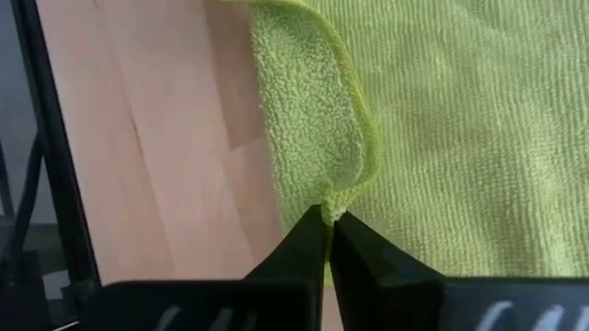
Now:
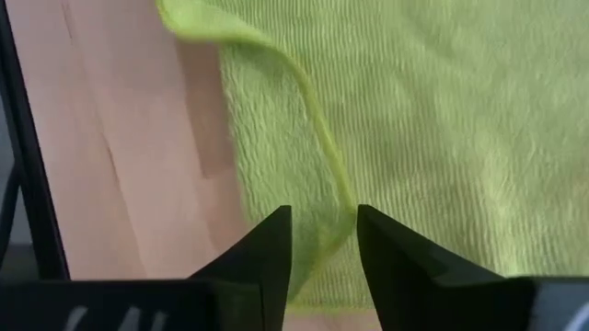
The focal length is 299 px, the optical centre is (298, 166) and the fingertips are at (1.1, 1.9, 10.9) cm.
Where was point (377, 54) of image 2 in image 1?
[417, 21]
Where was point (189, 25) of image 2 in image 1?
out of view
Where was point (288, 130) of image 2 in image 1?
[322, 96]
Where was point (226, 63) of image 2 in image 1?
[258, 27]
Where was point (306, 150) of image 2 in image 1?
[340, 117]
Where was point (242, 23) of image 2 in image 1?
out of view
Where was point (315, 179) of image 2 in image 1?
[347, 145]
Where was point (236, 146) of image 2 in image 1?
[268, 113]
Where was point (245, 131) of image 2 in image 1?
[277, 97]
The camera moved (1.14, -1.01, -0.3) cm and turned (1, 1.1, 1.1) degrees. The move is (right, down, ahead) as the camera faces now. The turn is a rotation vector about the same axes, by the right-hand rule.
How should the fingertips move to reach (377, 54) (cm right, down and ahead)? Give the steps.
In image 1: (417, 21)
Lens distortion: small
Corrected for the turn = (417, 21) rotated by (-1, -1.1, -1.1) degrees = (407, 26)
Shift in x = 407 - 377 = 30 px
Pixels from centre = 407 - 298 = 109 px
Depth = (focal length * move right - pixels from centre * move ahead) / shift = (299 * 1.14 - 109 * (-0.3)) / 30 = (340.86 - (-32.7)) / 30 = 373.56 / 30 = 12.5 cm
Right of the camera = (x - centre x) * depth / focal length = (377 - 298) * 12.5 / 299 = 3.3 cm
Down from the camera = (y - centre y) * depth / focal length = (54 - 166) * 12.5 / 299 = -4.7 cm
Offset = (right, down, depth) - fingertips = (3.3, -4.7, 12.5) - (1.1, 1.9, 10.9) = (2.2, -6.6, 1.6) cm
If I closed now, would that point be between the fingertips? no
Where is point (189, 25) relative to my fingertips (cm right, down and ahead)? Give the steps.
In image 1: out of view, so can't triangulate
Depth by eye ~ 13.2 cm
Right of the camera = (x - centre x) * depth / focal length = (189 - 298) * 13.2 / 299 = -4.8 cm
Down from the camera = (y - centre y) * depth / focal length = (25 - 166) * 13.2 / 299 = -6.2 cm
Offset = (right, down, depth) - fingertips = (-4.8, -6.2, 13.2) - (1.1, 1.9, 10.9) = (-5.9, -8.1, 2.3) cm
If I closed now, would that point be between the fingertips? no
